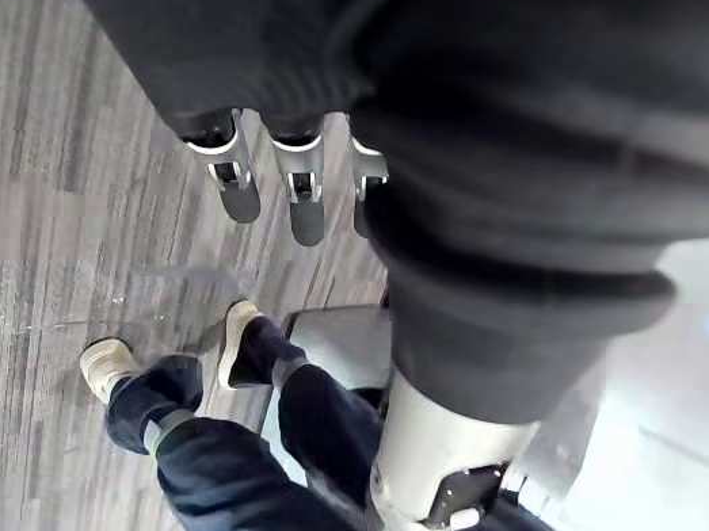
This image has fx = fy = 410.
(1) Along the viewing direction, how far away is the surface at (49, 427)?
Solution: 76.0 cm.
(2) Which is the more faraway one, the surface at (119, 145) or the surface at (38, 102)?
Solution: The surface at (119, 145).
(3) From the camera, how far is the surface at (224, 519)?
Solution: 47.1 cm.
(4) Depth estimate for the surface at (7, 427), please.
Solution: 70.3 cm.
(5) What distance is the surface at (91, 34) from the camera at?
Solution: 61.8 cm.
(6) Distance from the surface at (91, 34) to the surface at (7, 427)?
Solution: 67.0 cm.
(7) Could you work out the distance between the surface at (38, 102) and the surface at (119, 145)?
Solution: 12.2 cm.
